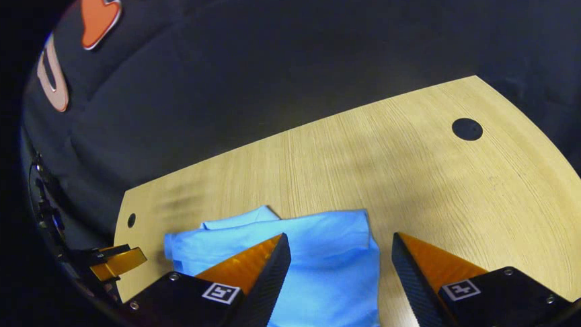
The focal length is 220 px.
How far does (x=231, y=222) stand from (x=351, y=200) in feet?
0.628

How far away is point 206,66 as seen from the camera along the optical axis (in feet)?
0.853

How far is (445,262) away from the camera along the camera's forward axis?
82 mm

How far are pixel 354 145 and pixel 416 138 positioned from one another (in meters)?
0.098

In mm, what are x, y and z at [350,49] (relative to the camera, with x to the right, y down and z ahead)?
(74, -176, 246)

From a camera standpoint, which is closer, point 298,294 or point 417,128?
point 298,294

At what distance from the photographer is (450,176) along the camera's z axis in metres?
0.220

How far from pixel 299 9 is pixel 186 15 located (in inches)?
5.69

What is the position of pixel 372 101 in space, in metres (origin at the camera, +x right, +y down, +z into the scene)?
(0.148, -0.129, 0.357)

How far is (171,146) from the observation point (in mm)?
413

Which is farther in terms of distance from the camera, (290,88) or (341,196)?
(290,88)

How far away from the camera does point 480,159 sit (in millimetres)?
208

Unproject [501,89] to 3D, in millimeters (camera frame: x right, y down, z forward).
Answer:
(434, -174, 261)

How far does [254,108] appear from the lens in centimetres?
34.9

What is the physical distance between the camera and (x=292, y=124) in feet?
1.320

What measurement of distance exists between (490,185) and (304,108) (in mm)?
321

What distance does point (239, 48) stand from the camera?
240 mm

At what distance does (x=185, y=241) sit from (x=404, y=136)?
0.420m

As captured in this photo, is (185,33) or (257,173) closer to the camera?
(185,33)

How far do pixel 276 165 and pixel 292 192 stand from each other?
7.3 cm

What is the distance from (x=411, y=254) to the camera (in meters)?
0.100

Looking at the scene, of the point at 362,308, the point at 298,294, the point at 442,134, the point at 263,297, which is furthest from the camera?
the point at 442,134

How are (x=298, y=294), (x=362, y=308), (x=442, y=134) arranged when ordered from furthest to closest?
(x=442, y=134) > (x=298, y=294) > (x=362, y=308)
